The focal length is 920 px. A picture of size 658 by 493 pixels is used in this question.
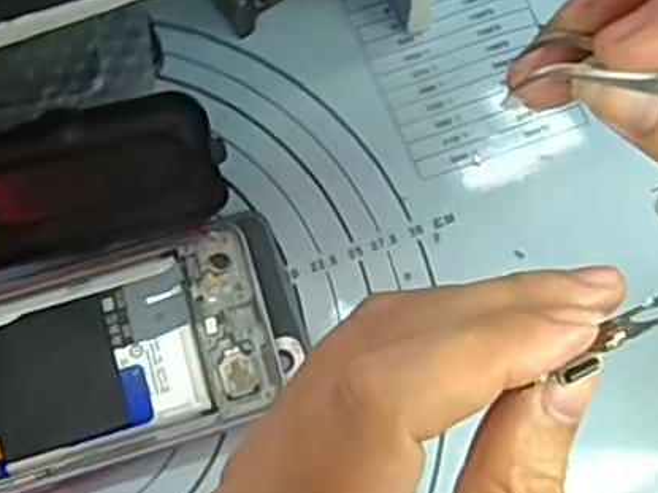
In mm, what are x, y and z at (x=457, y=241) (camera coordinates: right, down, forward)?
(51, -2, 365)

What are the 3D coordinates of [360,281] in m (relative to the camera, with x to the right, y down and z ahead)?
(0.013, 0.013, 0.360)

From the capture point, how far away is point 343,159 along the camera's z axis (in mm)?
378

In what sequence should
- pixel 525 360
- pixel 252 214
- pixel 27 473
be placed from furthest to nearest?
pixel 252 214 > pixel 27 473 > pixel 525 360

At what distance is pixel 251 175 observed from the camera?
37.5cm

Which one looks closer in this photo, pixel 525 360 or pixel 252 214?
pixel 525 360

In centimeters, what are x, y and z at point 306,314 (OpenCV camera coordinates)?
(-0.8, 2.6, 35.5)

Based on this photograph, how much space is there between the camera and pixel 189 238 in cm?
35.7

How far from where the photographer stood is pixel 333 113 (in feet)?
1.262

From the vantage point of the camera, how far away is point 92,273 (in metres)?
0.355

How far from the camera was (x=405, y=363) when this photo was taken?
0.166 meters

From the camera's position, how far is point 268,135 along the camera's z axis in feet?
1.252

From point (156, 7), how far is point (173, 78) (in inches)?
1.36

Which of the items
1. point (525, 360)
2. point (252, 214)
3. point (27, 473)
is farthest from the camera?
point (252, 214)

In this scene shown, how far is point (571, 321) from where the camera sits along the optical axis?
17.8cm

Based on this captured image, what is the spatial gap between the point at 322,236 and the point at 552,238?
0.091 meters

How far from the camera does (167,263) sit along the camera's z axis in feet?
1.164

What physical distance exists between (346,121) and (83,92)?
107mm

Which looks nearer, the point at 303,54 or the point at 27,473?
the point at 27,473

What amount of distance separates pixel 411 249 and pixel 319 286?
0.039 metres

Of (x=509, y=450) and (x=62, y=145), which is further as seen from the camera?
(x=62, y=145)

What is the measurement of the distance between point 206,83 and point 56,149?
6.8 centimetres

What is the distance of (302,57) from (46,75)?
105 mm
